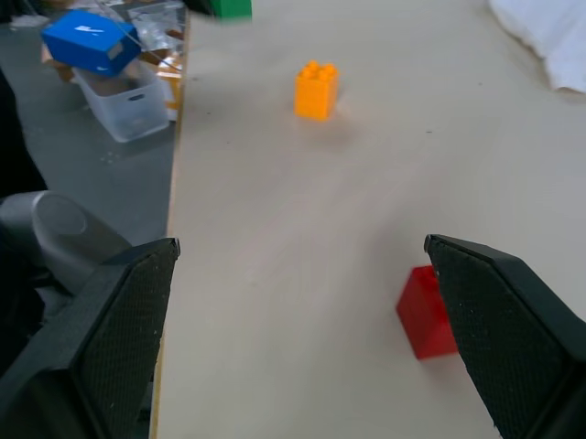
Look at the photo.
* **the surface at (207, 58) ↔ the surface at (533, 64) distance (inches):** 15
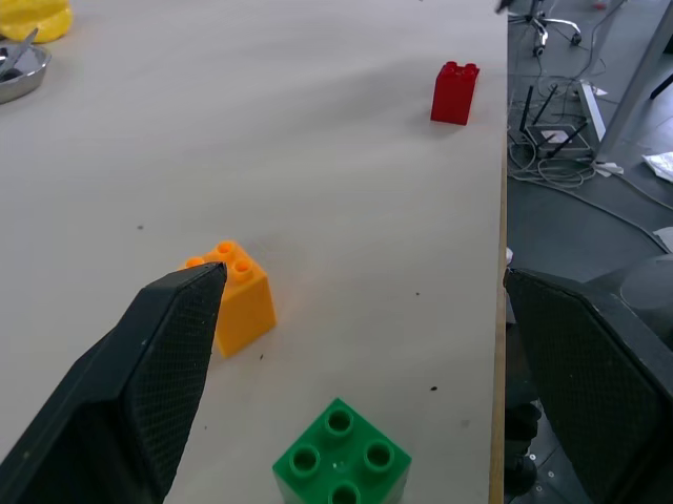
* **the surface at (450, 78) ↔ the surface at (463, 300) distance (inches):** 8
